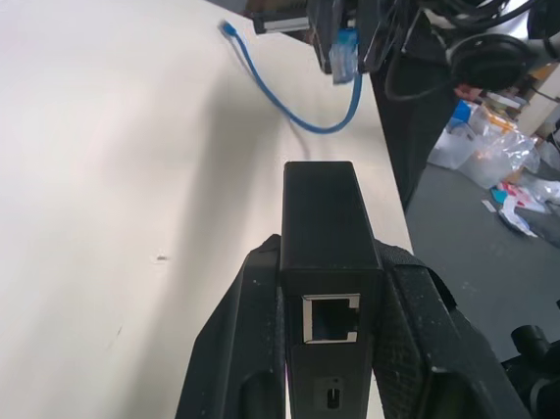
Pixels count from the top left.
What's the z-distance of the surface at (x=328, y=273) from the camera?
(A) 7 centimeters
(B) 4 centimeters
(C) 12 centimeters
A
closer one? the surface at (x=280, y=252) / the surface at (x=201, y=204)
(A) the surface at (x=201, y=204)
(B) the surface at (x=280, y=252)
B
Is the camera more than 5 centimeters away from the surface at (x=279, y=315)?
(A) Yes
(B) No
A
